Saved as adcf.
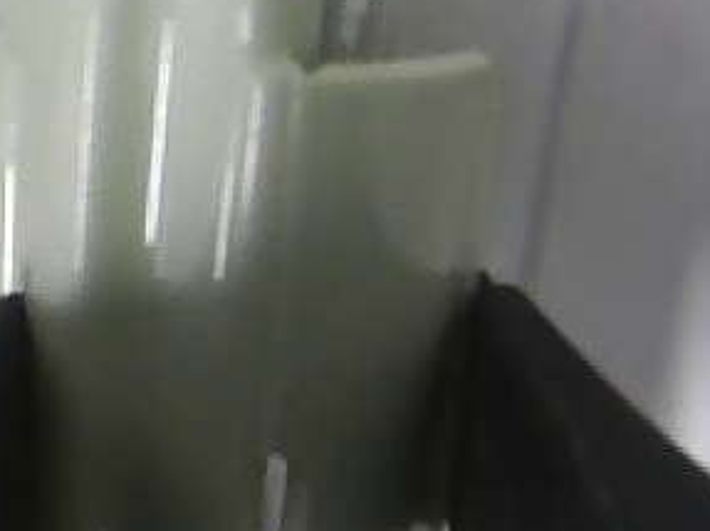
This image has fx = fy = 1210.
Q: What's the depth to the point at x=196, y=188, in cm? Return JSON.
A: {"result_cm": 9.3}
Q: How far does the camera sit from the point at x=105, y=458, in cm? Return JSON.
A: {"result_cm": 10.7}
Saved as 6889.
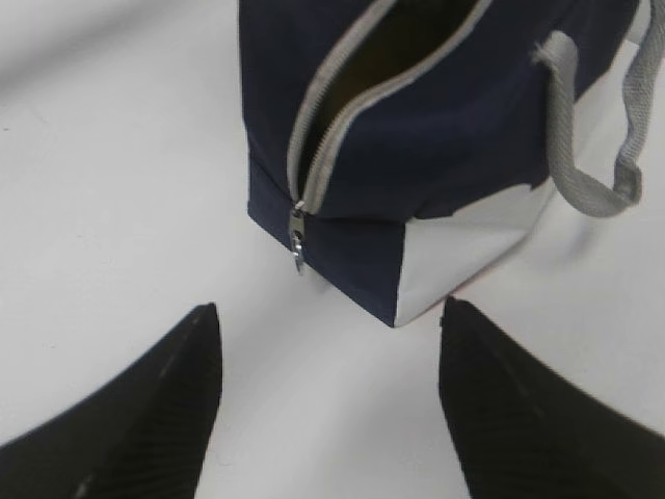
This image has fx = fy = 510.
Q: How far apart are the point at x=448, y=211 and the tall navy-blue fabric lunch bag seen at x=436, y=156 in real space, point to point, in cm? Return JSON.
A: {"result_cm": 5.5}
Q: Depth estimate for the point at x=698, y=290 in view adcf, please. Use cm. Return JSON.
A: {"result_cm": 13.4}
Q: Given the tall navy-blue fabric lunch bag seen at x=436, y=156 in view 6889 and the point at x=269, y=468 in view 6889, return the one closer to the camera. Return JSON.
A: {"result": "tall navy-blue fabric lunch bag seen at x=436, y=156 in view 6889"}
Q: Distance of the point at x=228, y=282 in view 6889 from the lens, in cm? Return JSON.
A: {"result_cm": 35.8}
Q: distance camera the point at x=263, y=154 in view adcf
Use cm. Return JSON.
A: {"result_cm": 8.8}
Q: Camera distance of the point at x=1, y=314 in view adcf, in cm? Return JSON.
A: {"result_cm": 10.8}
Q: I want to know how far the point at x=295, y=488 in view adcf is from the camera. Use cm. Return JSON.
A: {"result_cm": 10.2}
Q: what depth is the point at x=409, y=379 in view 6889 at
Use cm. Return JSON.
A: {"result_cm": 31.9}
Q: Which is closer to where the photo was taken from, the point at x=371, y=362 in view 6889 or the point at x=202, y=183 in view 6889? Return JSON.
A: {"result": "point at x=371, y=362 in view 6889"}
